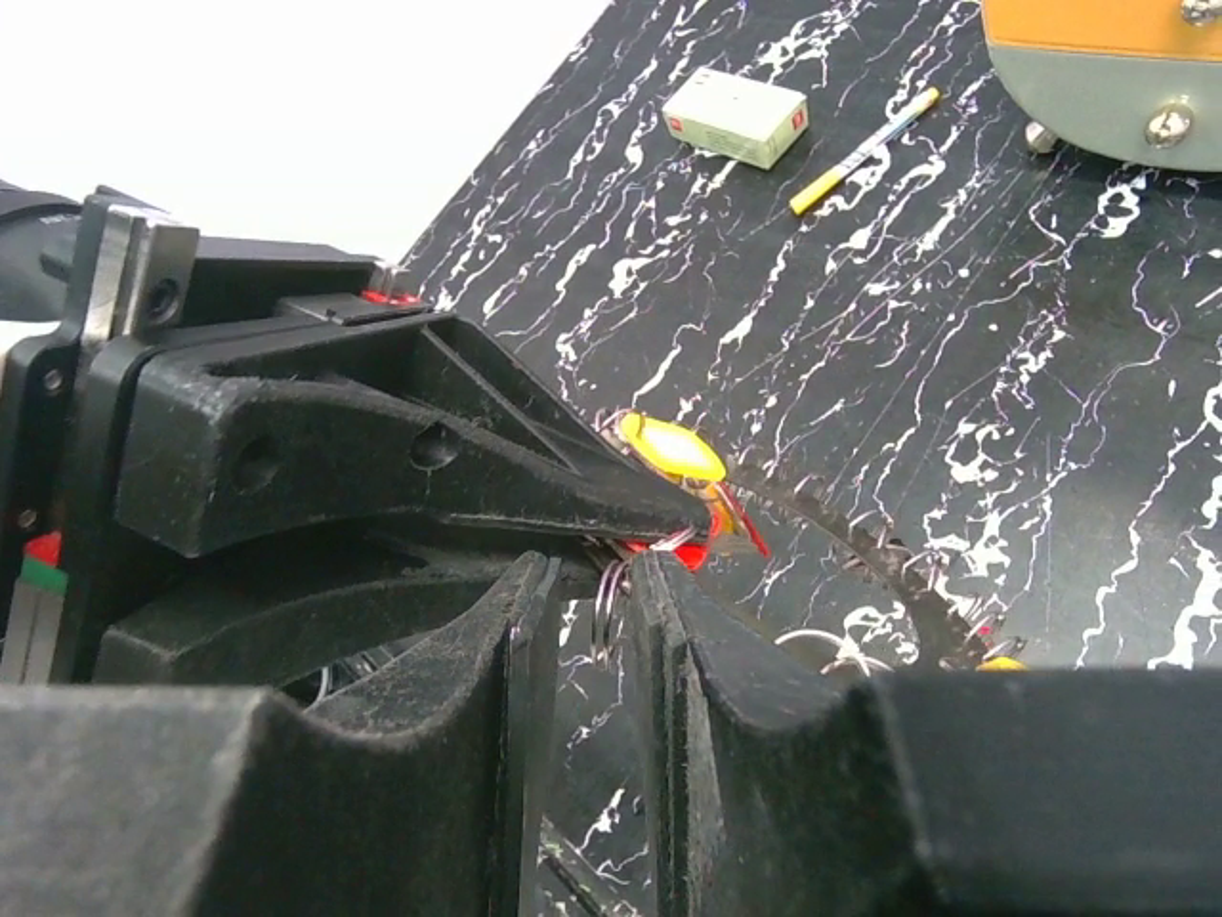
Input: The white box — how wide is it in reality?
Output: 6.2cm
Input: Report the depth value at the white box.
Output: 59.9cm
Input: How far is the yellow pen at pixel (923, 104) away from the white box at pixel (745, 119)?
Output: 13.5cm
